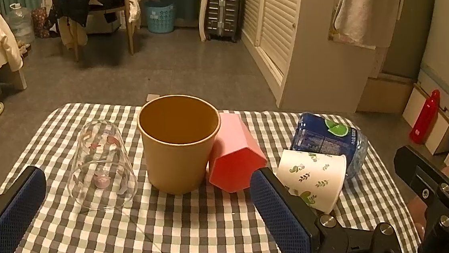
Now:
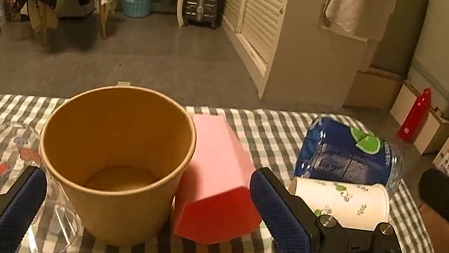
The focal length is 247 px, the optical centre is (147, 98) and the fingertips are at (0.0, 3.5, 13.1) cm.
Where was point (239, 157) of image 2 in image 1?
[246, 136]
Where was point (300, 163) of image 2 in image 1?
[292, 146]
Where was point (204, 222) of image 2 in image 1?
[227, 173]
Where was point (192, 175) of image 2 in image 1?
[219, 145]
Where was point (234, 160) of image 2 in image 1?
[243, 137]
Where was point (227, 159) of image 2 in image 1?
[239, 137]
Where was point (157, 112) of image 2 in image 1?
[193, 110]
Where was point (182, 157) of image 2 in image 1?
[212, 131]
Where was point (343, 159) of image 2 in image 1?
[318, 140]
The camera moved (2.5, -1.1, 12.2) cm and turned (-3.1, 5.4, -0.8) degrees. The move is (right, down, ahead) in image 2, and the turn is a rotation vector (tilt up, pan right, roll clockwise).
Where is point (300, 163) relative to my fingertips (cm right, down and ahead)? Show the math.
In image 1: (292, 146)
Lens distortion: noticeable, but triangulation still works here
Without the rotation = (292, 146) rotated by (3.1, -5.4, 0.8) degrees = (261, 132)
Disparity in x = 261 − 300 = -39 px
Pixels from centre = 261 − 147 = 114 px
Depth = (focal length × move right − pixels from centre × move ahead) ÷ disparity = (247 × 2.5 − 114 × 12.2) ÷ (-39) = (617.5 − 1390.8) ÷ (-39) = -773.3 ÷ (-39) = 19.8 cm
Right of the camera ≈ 14.6 cm
Down from the camera ≈ 6.2 cm
From the fingertips = (right, down, depth) − fingertips = (14.6, 6.2, 19.8) − (0.0, 3.5, 13.1) = (14.6, 2.7, 6.7) cm
Would the fingertips close on that exact spot? no
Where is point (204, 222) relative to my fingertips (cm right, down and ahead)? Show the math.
In image 1: (227, 173)
Lens distortion: too large to triangulate
Depth by eye ≈ 13.9 cm
Right of the camera ≈ 3.6 cm
Down from the camera ≈ 7.8 cm
From the fingertips = (right, down, depth) − fingertips = (3.6, 7.8, 13.9) − (0.0, 3.5, 13.1) = (3.6, 4.3, 0.8) cm
Would the fingertips close on that exact spot? no
